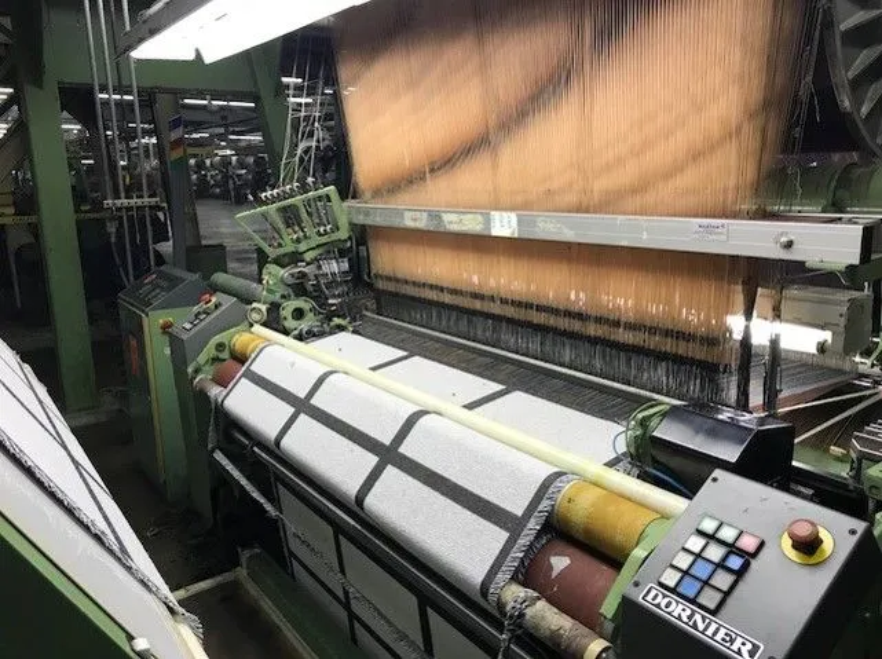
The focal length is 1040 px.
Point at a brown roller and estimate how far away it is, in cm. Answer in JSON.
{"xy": [571, 581], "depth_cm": 269.1}
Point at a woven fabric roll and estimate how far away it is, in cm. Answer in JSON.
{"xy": [402, 464], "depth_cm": 319.0}
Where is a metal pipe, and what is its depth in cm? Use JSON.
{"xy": [496, 428], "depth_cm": 313.4}
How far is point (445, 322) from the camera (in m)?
4.189
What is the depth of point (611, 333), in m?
3.382
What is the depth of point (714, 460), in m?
2.631
